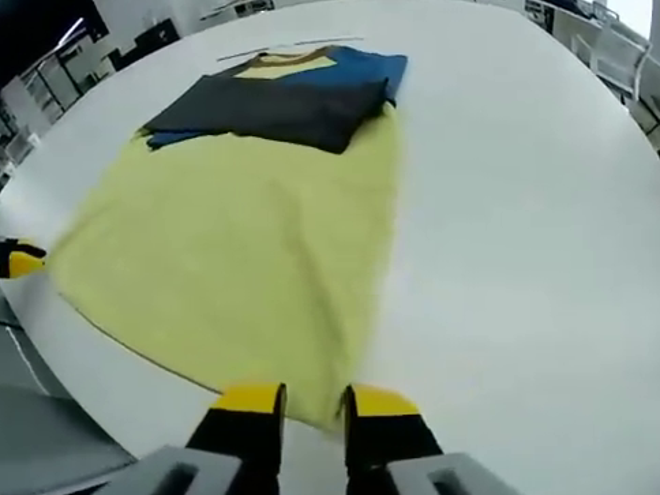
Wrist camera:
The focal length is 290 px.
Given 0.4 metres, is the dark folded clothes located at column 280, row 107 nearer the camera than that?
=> yes
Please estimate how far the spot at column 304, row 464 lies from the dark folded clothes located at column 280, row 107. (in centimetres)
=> Around 29.0 centimetres, point to point.
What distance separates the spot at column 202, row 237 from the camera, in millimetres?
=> That's 185 millimetres.
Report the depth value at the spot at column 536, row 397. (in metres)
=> Its depth is about 0.097 metres.
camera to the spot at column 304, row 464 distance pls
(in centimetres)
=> It's roughly 10.1 centimetres from the lens.
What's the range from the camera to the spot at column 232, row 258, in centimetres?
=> That's 17.1 centimetres.
